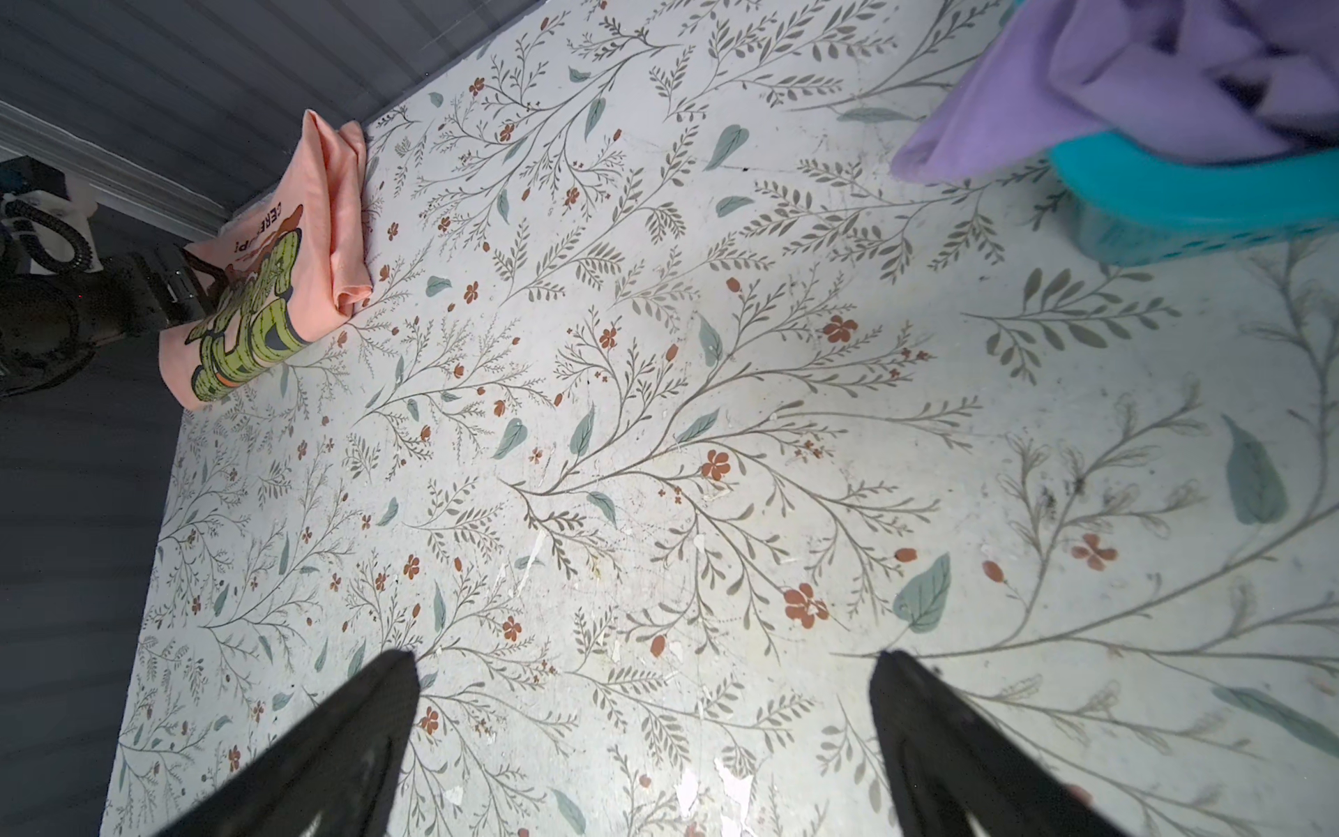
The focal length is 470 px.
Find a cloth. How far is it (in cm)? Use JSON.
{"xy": [290, 251], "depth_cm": 47.4}
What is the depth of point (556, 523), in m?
0.293
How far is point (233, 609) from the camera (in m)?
0.448
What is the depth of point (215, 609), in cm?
46.3
